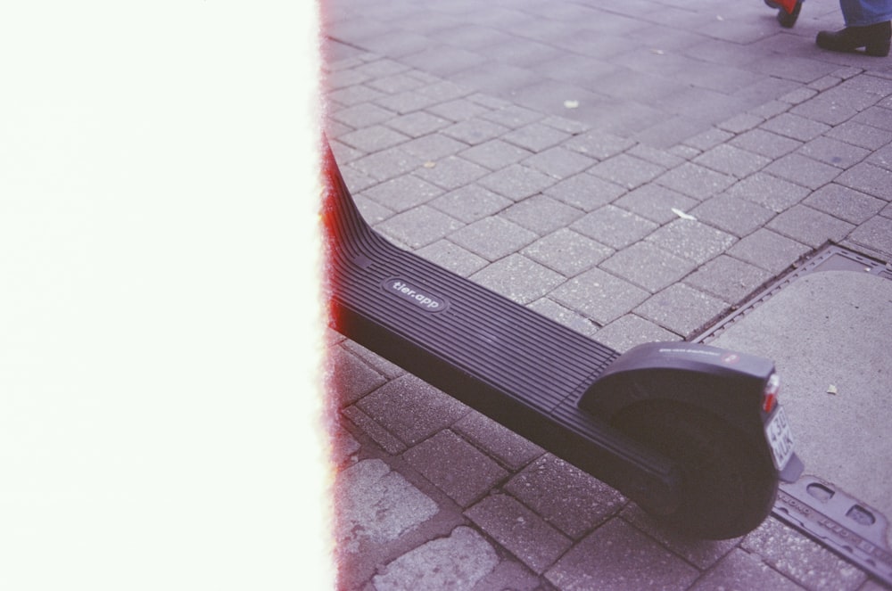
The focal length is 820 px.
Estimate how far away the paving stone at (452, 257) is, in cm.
353.7
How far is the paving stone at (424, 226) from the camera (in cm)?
377.3
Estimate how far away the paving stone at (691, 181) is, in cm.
416.0
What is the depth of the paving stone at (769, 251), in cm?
357.2
